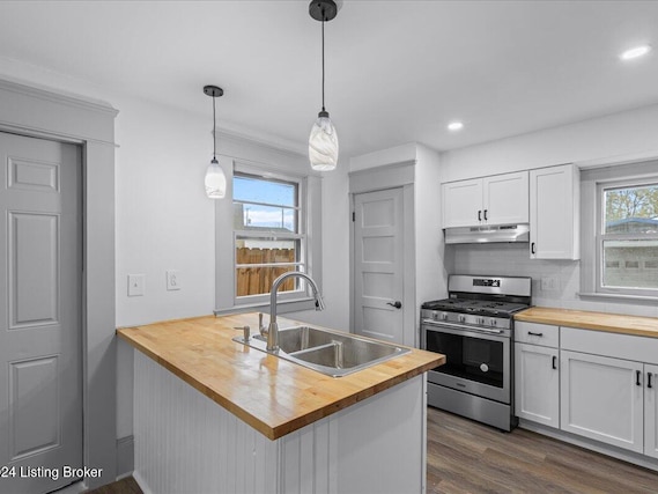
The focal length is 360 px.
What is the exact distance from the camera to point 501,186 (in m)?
3.25

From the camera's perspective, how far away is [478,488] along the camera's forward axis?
2141 millimetres

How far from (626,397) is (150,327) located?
3.17 metres

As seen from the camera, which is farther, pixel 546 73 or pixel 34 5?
pixel 546 73

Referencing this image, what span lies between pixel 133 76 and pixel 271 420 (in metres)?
2.13

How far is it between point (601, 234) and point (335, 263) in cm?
238

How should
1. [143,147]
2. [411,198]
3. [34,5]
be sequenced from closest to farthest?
[34,5] < [143,147] < [411,198]

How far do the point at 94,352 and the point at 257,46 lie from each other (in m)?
2.00

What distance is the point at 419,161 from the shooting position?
3409 mm

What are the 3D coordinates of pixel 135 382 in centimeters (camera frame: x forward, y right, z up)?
(234, -122, -86)

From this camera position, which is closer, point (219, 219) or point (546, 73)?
point (546, 73)

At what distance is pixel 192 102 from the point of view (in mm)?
2532

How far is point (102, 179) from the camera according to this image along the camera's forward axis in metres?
2.28

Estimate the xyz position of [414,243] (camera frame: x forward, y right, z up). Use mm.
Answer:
(3347, 804, 32)

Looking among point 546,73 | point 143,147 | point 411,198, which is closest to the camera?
point 546,73

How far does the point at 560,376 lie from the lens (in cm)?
261

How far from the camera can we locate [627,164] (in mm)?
2784

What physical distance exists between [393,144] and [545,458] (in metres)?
2.79

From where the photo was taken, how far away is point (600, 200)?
2.98 metres

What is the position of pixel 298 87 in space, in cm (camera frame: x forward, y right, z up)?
(232, -19, 102)

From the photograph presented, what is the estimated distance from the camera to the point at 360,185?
385cm

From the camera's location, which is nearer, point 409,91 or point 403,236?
point 409,91

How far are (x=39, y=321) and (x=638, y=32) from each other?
3518 millimetres
